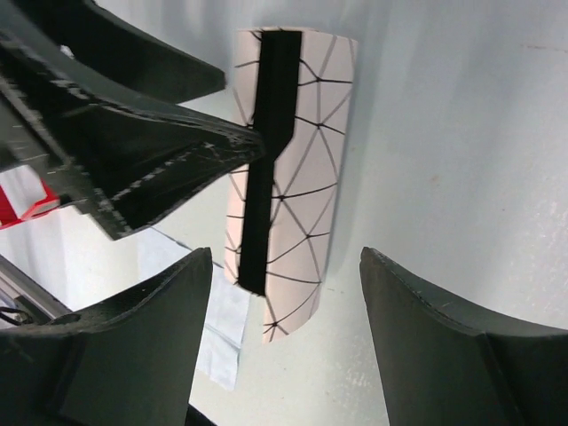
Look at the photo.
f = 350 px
The white patterned case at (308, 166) is located 64 mm from the end effector's fingertips.
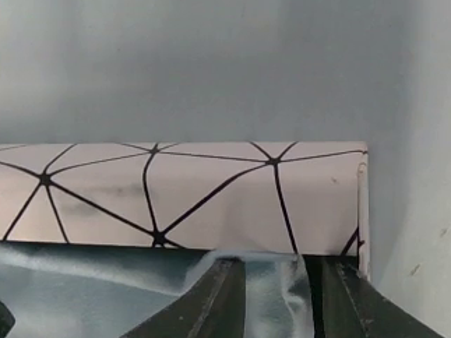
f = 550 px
The light-blue cloth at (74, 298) is located 74 mm from the end effector's fingertips.
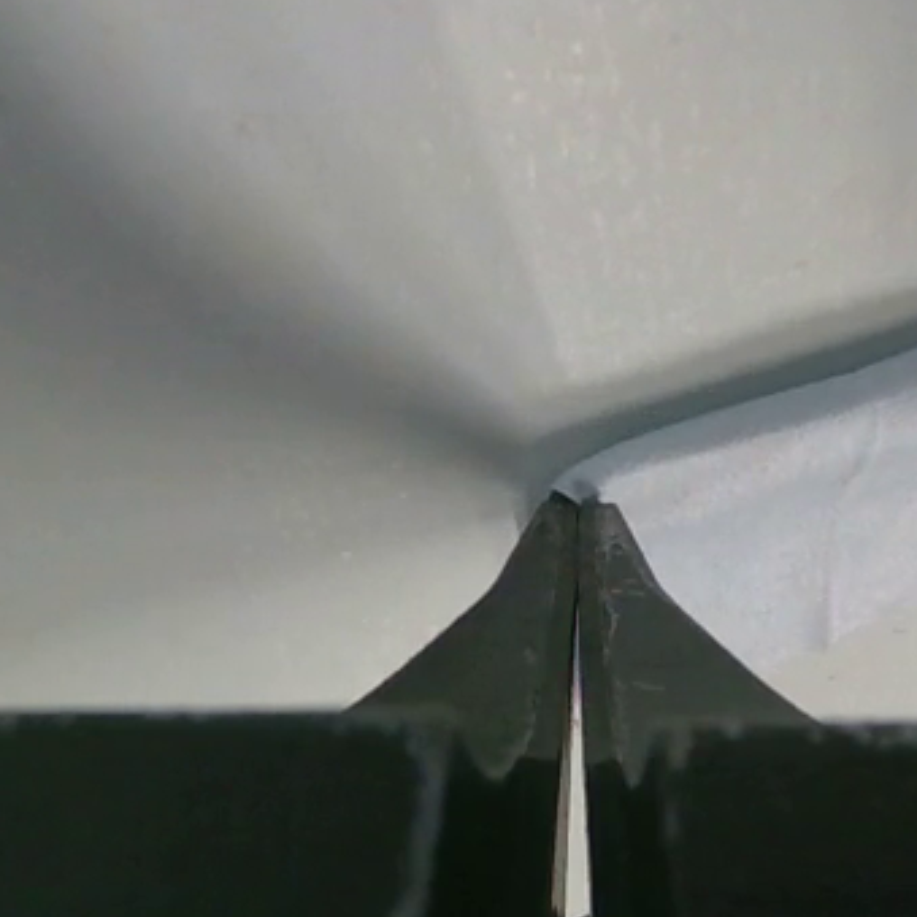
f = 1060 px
The cloth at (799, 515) is located 51 mm from the end effector's fingertips.
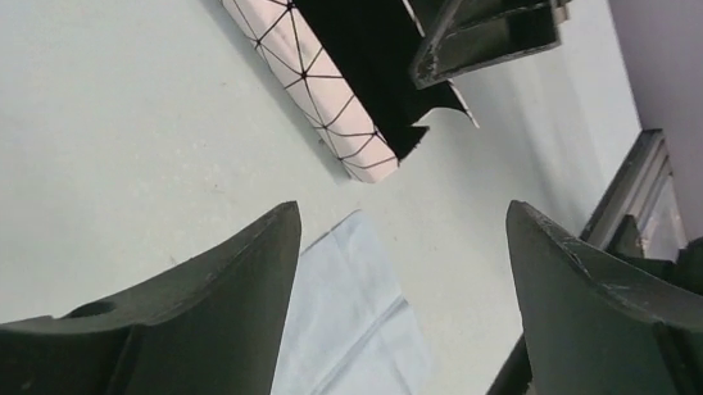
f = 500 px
The light-blue cloth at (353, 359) is located 193 mm from the end effector's fingertips.
